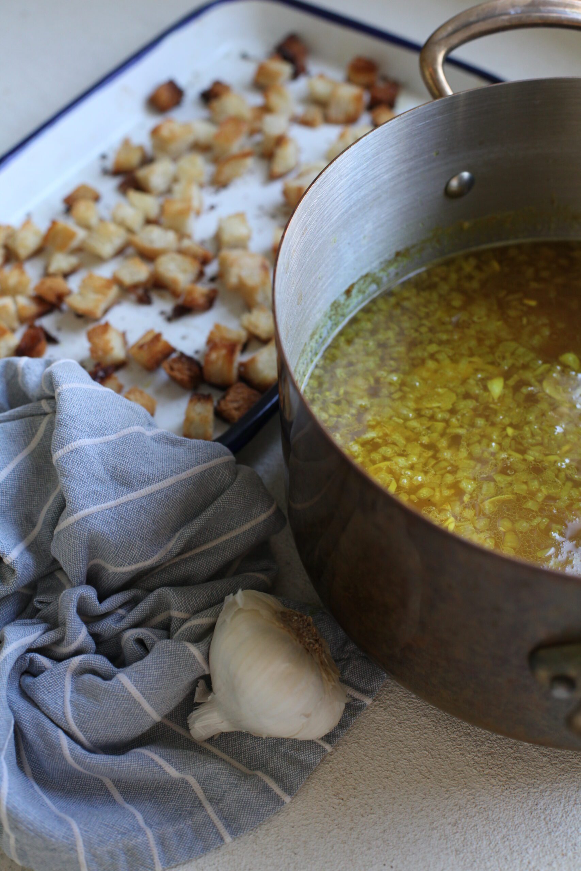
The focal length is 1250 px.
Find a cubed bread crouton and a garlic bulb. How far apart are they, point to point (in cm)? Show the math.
Cubed bread crouton: pixel (245, 275), depth ≈ 51.5 cm
Garlic bulb: pixel (267, 673), depth ≈ 39.3 cm
Difference in the image plane ≈ 14.2 cm
Depth difference = 51.5 - 39.3 = 12.2 cm
Total distance = sqrt(difference in the image plane^2 + depth difference^2) = sqrt(14.2^2 + 12.2^2) = 18.7 cm
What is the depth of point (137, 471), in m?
0.426
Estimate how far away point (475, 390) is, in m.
0.455
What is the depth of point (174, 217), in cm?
54.4
